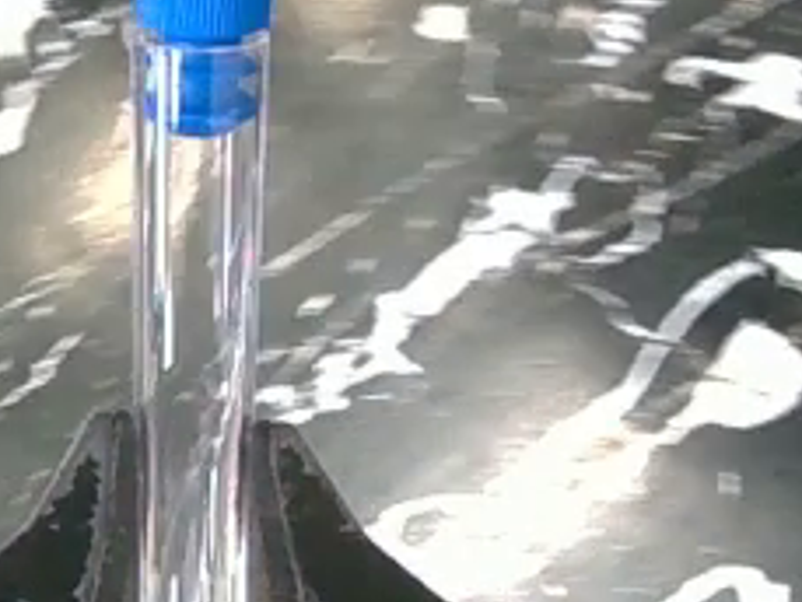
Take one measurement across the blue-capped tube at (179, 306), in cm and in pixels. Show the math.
Actual size ≈ 1.2 cm
Opposite edges: (134, 305), (256, 310)
Size in the image = √((256 − 134)² + (310 − 305)²) = 122 px
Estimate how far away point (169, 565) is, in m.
0.142
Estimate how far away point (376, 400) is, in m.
0.257
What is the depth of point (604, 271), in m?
0.236
